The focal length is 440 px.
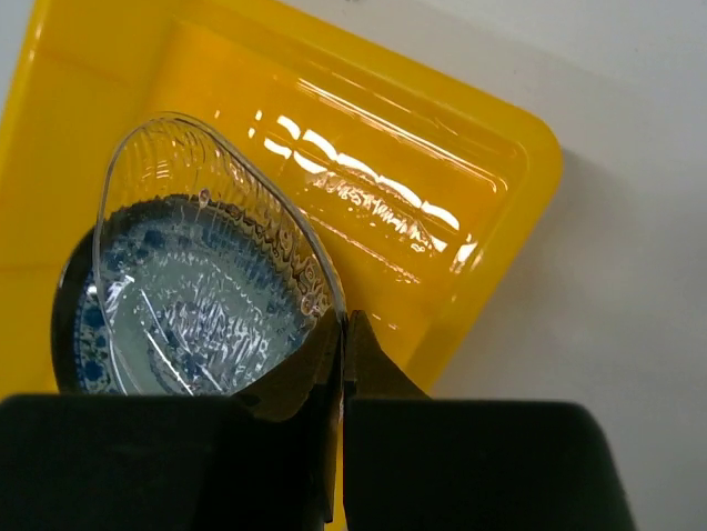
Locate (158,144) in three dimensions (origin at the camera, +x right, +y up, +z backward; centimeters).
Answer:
(-9.2, 5.7, -20.6)

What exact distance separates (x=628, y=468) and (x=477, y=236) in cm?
12.3

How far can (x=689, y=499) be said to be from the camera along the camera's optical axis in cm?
18.3

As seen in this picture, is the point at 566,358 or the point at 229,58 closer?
the point at 566,358

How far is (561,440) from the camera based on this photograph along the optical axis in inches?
1.21

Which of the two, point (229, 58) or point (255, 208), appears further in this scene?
point (229, 58)

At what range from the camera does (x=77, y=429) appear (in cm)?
3.2

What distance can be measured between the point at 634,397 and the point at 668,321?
0.119 feet

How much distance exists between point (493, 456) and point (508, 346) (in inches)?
7.33

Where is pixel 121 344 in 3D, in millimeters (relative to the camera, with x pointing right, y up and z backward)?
(-121, -42, -230)

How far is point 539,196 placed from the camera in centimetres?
13.9

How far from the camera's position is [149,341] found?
0.730 feet

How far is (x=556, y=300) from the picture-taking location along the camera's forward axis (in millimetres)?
195

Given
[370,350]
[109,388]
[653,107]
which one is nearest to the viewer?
[370,350]

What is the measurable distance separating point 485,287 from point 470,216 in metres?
0.062

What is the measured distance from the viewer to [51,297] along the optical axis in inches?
11.14

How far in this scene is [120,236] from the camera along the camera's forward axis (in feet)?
0.722

